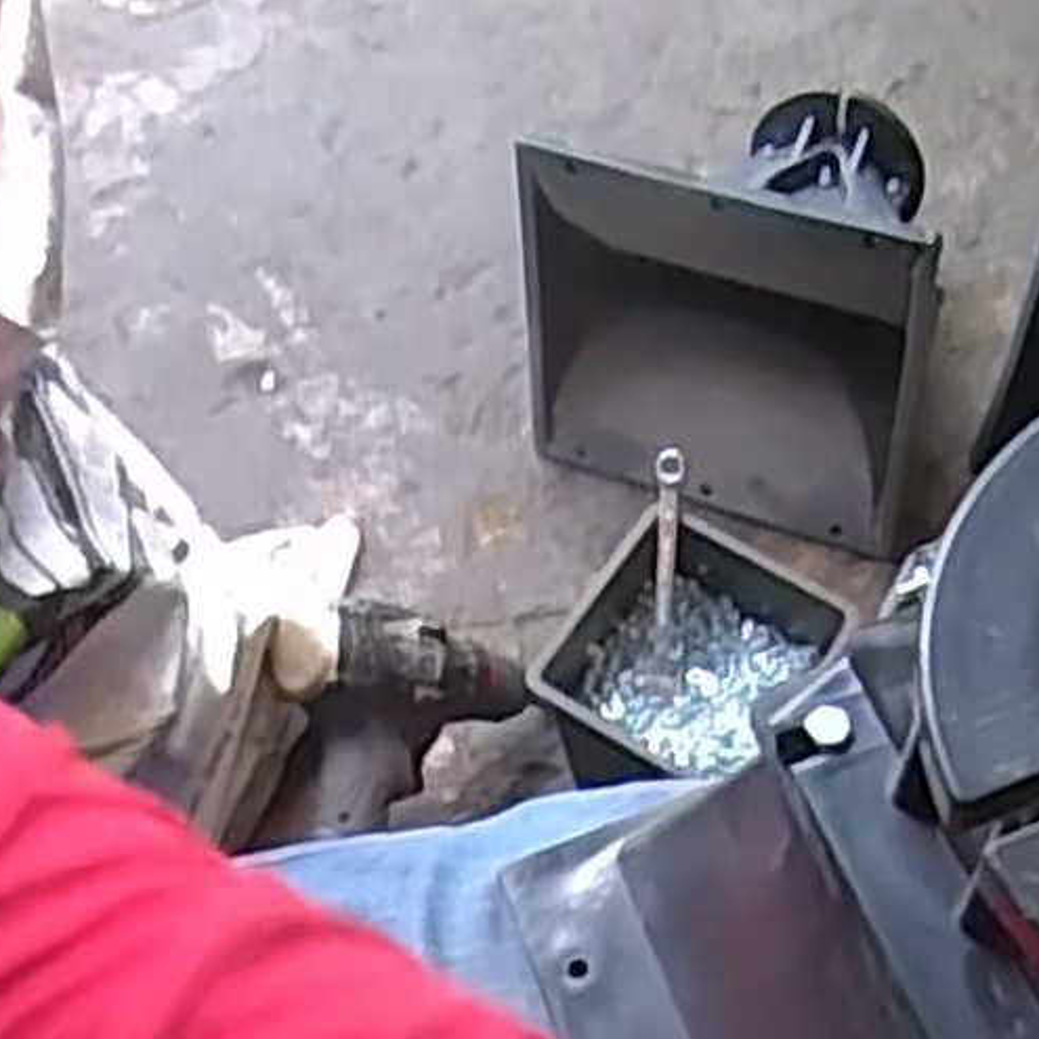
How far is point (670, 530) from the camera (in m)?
0.89
